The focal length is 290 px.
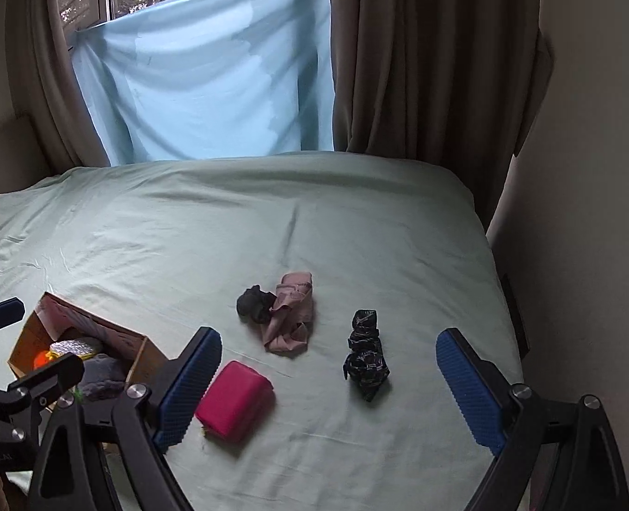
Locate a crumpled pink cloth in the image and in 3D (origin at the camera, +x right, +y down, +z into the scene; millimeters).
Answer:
(291, 315), at (-31, 79, 374)

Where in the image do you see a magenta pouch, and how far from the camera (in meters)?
(236,400), 0.284 meters

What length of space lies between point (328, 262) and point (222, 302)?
7.20 inches

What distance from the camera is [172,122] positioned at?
881 mm

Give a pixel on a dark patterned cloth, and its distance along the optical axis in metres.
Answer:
(365,360), 0.315 metres

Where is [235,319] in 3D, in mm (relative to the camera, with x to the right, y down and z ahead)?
(-116, 94, 401)

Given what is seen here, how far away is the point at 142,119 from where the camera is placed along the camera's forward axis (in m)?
0.885

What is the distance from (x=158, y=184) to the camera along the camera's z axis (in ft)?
2.183

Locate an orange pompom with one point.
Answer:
(41, 359)

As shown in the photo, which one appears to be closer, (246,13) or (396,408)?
(396,408)

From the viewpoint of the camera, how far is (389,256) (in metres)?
0.470

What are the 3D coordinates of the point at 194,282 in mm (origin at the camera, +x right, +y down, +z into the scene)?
(-205, 46, 453)

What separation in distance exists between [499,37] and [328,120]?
22.92 inches

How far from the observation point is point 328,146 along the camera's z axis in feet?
2.948

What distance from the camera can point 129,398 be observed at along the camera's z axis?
0.066m

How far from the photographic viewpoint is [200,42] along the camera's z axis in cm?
66.8

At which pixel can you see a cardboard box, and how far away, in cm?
(138, 355), 26.6 cm

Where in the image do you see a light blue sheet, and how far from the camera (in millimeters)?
(214, 76), 750 millimeters

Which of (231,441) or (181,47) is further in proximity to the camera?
(181,47)

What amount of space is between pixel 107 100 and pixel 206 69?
55.0 cm

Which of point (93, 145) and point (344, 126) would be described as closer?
point (344, 126)

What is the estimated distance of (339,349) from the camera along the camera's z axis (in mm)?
362

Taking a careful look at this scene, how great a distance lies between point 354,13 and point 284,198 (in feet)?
1.519
